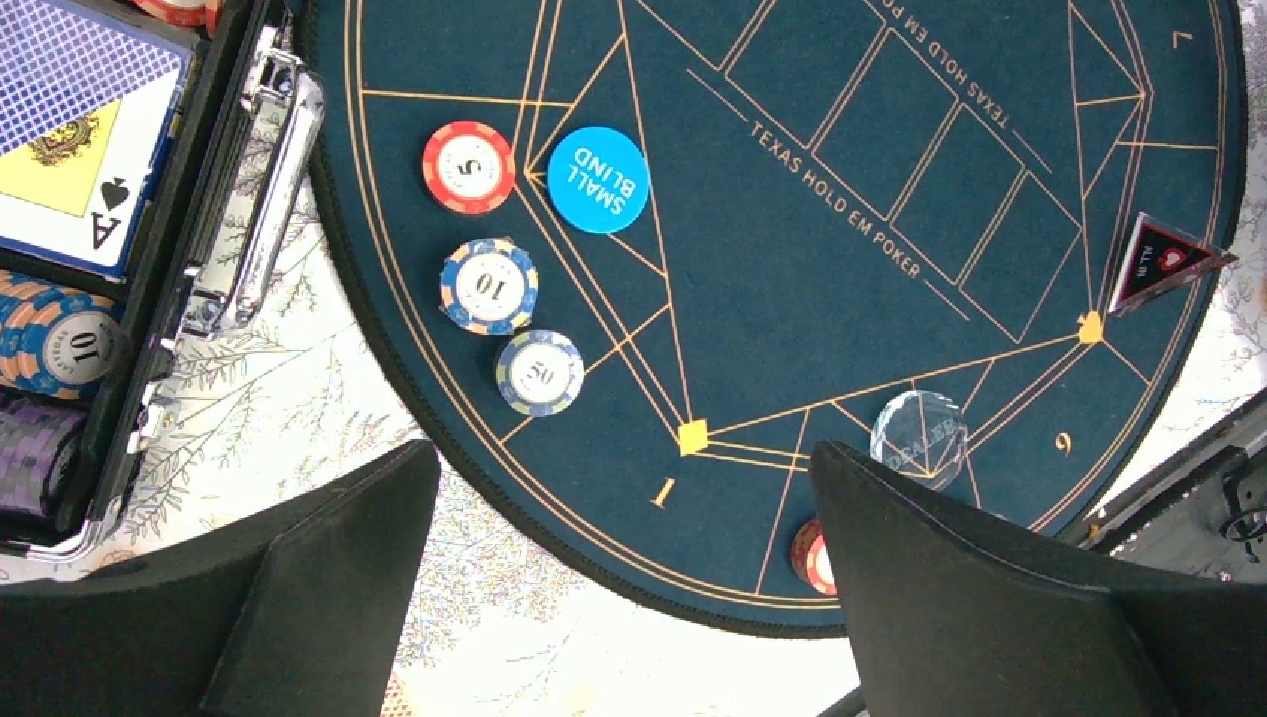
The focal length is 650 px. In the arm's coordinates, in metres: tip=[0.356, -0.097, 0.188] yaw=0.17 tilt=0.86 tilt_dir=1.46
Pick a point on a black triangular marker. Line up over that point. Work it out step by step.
Black triangular marker: at (1167, 260)
Spot straight below the gripper: (531, 388)
Gap right in the picture: about 0.406 m
Gap up in the picture: about 0.073 m
Picture right, in the arm's axes = (cos(yaw), sin(yaw)) = (cos(0.17), sin(0.17)) = (0.986, 0.169)
Picture up, in the arm's axes = (-sin(yaw), cos(yaw)) = (-0.169, 0.986)
Move = gap right * picture right + gap up * picture up = 0.406 * (0.986, 0.169) + 0.073 * (-0.169, 0.986) = (0.388, 0.141) m
Target = tip + move = (0.356, -0.097) + (0.388, 0.141) = (0.744, 0.044) m
Distance to move = sqrt(0.388^2 + 0.141^2) = 0.413 m
Lined up already (within 0.02 m)? 0.413 >= 0.02, so no
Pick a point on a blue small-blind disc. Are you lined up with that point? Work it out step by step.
Blue small-blind disc: at (595, 172)
Spot straight below the gripper: (531, 388)
Gap right in the picture: about 0.033 m
Gap up in the picture: about 0.102 m
Picture right, in the arm's axes = (cos(yaw), sin(yaw)) = (cos(0.17), sin(0.17)) = (0.986, 0.169)
Picture up, in the arm's axes = (-sin(yaw), cos(yaw)) = (-0.169, 0.986)
Move = gap right * picture right + gap up * picture up = 0.033 * (0.986, 0.169) + 0.102 * (-0.169, 0.986) = (0.015, 0.106) m
Target = tip + move = (0.356, -0.097) + (0.015, 0.106) = (0.371, 0.009) m
Distance to move = sqrt(0.015^2 + 0.106^2) = 0.107 m
Lined up (within 0.02 m)? 0.107 >= 0.02, so no
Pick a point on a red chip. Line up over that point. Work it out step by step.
Red chip: at (468, 157)
Spot straight below the gripper: (531, 388)
Gap right in the picture: about -0.027 m
Gap up in the picture: about 0.102 m
Picture right, in the arm's axes = (cos(yaw), sin(yaw)) = (cos(0.17), sin(0.17)) = (0.986, 0.169)
Picture up, in the arm's axes = (-sin(yaw), cos(yaw)) = (-0.169, 0.986)
Move = gap right * picture right + gap up * picture up = -0.027 * (0.986, 0.169) + 0.102 * (-0.169, 0.986) = (-0.044, 0.096) m
Target = tip + move = (0.356, -0.097) + (-0.044, 0.096) = (0.312, -0.001) m
Distance to move = sqrt((-0.044)^2 + 0.096^2) = 0.106 m
Lined up already (within 0.02 m)? 0.106 >= 0.02, so no
